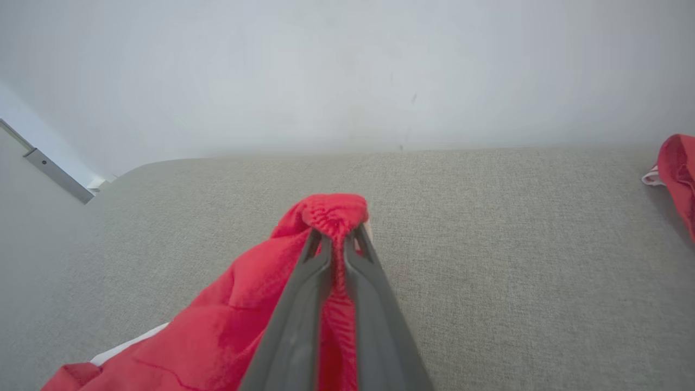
Query: Compute the depth of pixel (202, 228) in camera coordinates.
A) 33 centimetres B) 8 centimetres C) 16 centimetres D) 4 centimetres
Result: A
Query: Length of the straight line joining pixel (222, 169) and pixel (507, 77)?
A) 20 centimetres B) 46 centimetres C) 30 centimetres D) 13 centimetres
Result: B
Query: Give me the depth of pixel (63, 125).
A) 45 centimetres B) 76 centimetres
Result: B
Query: Find the depth of pixel (435, 26).
A) 35 centimetres B) 18 centimetres C) 67 centimetres D) 9 centimetres
Result: A
Query: If you stretched a string from pixel (63, 125) straight to pixel (153, 38), how long would it be?
A) 57 centimetres B) 27 centimetres C) 257 centimetres D) 121 centimetres
Result: A
Query: Depth comparison between pixel (153, 38) and pixel (507, 77): which is farther?
A) pixel (507, 77) B) pixel (153, 38)
Result: B
Query: Checking: how far is pixel (222, 169) from my camera right now?
A) 45 centimetres B) 21 centimetres
Result: A
